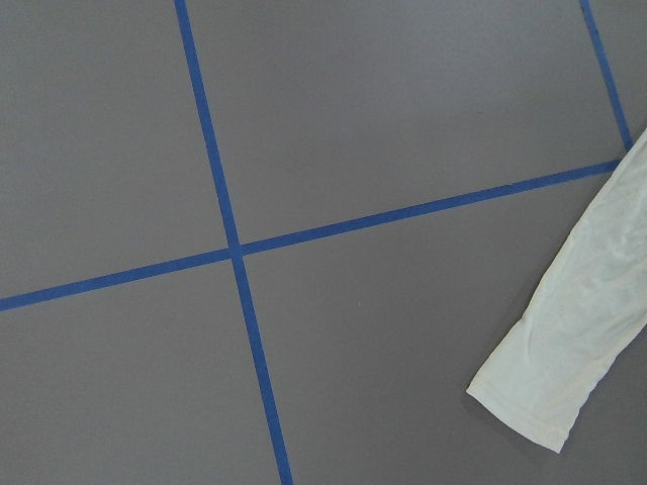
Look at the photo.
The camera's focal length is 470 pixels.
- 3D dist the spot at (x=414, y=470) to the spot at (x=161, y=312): 26 cm
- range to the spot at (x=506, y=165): 45 cm
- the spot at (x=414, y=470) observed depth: 41 cm
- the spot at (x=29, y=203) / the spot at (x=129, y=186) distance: 8 cm
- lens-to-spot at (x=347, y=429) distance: 41 cm
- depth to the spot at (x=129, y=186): 41 cm
